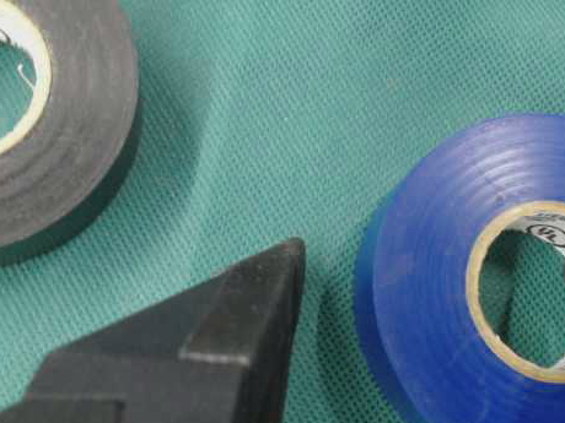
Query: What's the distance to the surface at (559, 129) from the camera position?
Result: 6.4 inches
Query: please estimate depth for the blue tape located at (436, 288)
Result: 6.0 inches
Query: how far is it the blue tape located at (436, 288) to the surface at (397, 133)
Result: 1.7 inches
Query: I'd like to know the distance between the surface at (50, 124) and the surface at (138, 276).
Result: 1.4 inches
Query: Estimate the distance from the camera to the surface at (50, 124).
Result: 6.0 inches
